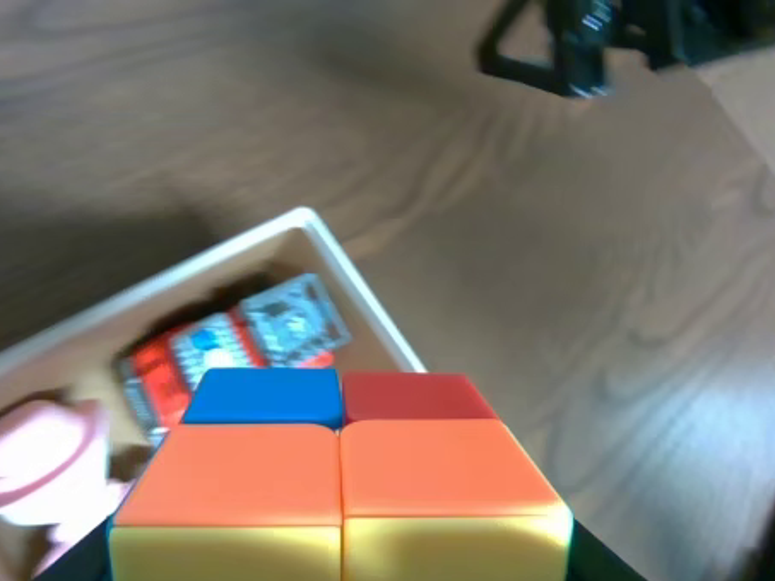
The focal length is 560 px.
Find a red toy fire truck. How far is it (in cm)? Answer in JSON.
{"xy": [281, 330], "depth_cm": 26.1}
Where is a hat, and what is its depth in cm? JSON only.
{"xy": [33, 443], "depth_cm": 22.8}
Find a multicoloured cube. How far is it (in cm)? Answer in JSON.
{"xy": [399, 515], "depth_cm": 6.0}
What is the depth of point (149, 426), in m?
0.267
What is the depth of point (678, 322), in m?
0.511
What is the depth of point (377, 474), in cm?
6.8
